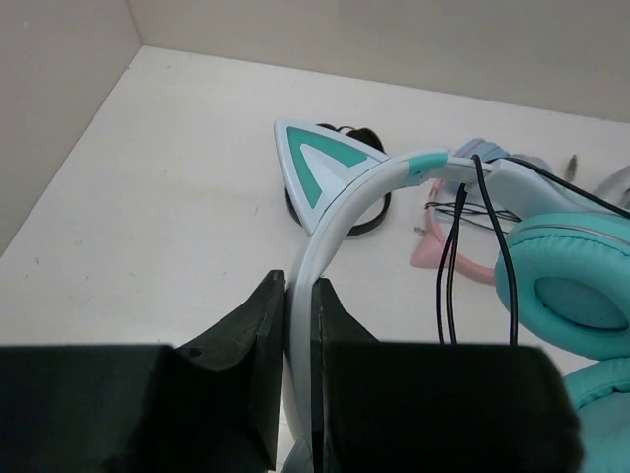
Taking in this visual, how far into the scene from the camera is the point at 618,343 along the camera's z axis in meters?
0.180

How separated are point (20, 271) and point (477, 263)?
59.5 cm

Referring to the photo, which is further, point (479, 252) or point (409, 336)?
point (479, 252)

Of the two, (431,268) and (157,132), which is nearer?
(431,268)

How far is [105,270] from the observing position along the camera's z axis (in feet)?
1.609

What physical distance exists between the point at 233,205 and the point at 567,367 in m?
0.474

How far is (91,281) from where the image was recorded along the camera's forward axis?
1.580 feet

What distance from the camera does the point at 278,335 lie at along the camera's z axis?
118 mm

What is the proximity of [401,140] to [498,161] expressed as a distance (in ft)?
1.518

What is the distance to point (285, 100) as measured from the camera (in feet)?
2.179

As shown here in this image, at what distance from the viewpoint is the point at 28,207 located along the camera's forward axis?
20.61 inches

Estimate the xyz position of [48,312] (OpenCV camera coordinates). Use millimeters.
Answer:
(-320, 87, 459)

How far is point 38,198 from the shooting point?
0.539 metres

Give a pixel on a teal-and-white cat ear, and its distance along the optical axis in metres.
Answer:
(315, 177), 0.154 metres

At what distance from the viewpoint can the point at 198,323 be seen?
0.463 m

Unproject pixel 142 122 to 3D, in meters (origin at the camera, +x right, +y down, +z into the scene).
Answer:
(-0.279, -0.190, 0.621)

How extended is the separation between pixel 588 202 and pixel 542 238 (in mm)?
29
